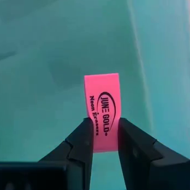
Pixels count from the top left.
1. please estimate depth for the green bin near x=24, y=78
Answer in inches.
Its depth is about 6.4 inches.
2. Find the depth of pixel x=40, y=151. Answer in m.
I'd say 0.183 metres.
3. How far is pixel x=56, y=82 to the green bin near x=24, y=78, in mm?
I'd say 29 millimetres.
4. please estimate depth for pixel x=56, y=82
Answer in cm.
16.6 centimetres, roughly.
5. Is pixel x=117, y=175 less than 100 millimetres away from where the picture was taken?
No.
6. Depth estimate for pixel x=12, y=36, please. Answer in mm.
Its depth is about 151 millimetres.
